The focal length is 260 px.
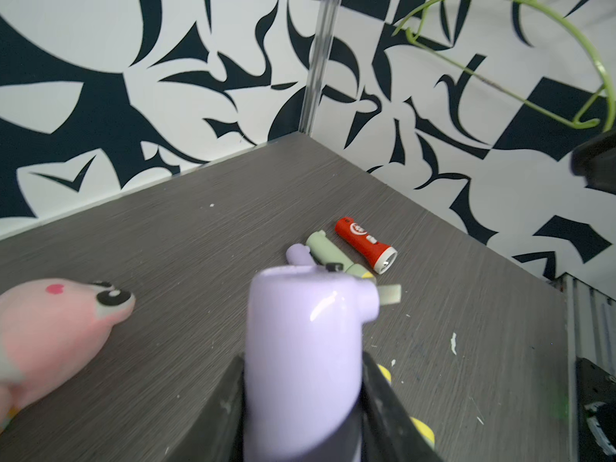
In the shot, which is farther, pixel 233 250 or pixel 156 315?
pixel 233 250

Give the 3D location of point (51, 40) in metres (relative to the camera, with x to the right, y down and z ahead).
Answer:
(-0.321, -0.222, 0.301)

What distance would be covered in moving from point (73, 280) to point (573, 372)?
0.738 metres

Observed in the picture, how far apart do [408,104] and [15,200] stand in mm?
755

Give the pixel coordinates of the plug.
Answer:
(388, 293)

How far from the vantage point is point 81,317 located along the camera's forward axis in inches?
9.45

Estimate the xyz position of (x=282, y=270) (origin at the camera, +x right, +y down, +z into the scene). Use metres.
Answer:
(-0.008, 0.011, 0.076)

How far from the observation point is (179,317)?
0.336 m

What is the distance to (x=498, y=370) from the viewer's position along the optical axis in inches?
15.52

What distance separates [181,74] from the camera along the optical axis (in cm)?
45.1

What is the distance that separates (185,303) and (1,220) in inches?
11.43

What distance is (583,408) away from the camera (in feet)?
1.222

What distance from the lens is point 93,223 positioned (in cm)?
40.3

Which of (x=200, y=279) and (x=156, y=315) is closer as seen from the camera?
(x=156, y=315)

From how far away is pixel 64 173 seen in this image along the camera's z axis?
0.382m

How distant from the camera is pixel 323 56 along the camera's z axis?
2.264 ft

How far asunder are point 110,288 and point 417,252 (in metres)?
0.503

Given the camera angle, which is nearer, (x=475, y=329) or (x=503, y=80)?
(x=475, y=329)
